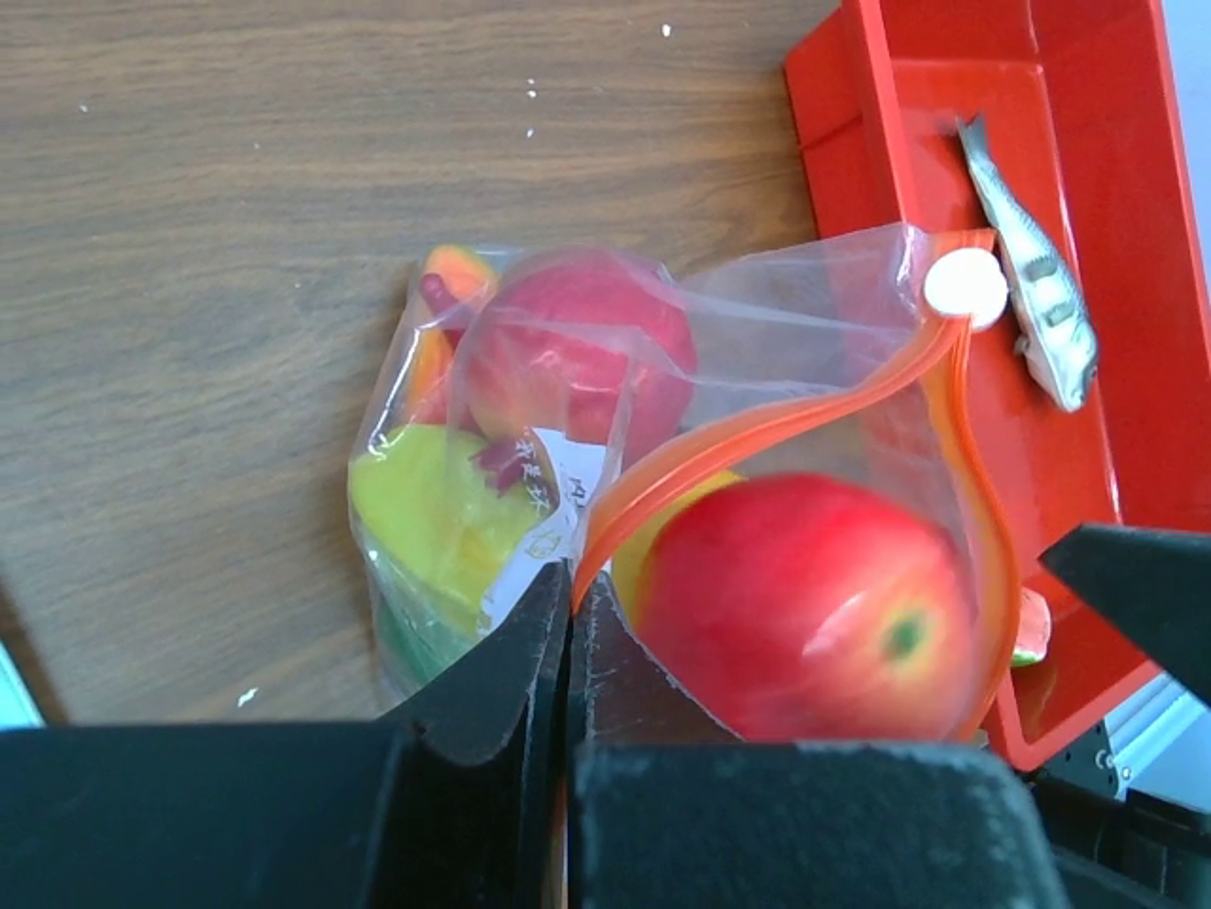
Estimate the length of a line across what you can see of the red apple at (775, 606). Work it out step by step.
Actual span ~ 7.4 cm
Edge pixels: (636, 606), (971, 606)
Span in the image = 971 - 636 = 335 px
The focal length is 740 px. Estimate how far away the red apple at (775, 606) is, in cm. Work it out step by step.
Distance = focal length * actual span / span in the image = 740 * 7.4 / 335 = 16.3 cm
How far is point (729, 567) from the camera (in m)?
0.160
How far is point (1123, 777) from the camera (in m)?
0.563
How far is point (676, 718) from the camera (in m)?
0.078
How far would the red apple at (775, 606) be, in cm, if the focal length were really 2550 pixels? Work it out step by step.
Distance = focal length * actual span / span in the image = 2550 * 7.4 / 335 = 56.3 cm
